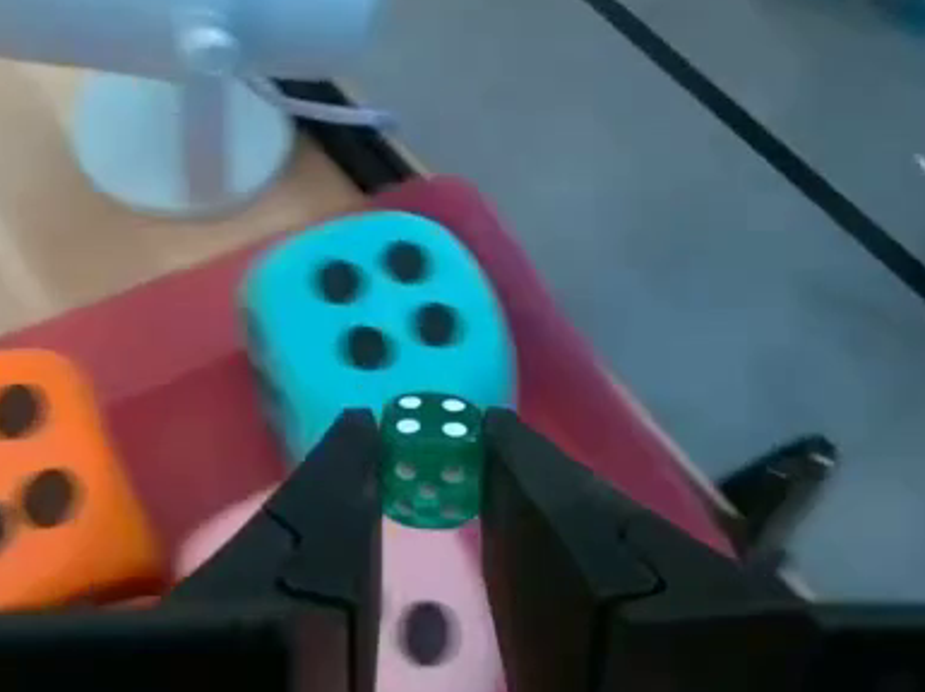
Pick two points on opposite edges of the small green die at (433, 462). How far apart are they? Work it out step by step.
Actual size: about 1.8 cm
Edge pixels: (433, 392), (433, 527)
Size in the image = 527 - 392 = 135 px
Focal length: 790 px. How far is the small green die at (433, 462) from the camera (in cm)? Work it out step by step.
Depth = focal length * actual size / size in the image = 790 * 1.8 / 135 = 10.5 cm
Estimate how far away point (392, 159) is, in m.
0.378
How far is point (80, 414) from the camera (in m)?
0.229
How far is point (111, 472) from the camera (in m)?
0.224
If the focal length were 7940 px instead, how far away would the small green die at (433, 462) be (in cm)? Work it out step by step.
Depth = focal length * actual size / size in the image = 7940 * 1.8 / 135 = 105.9 cm
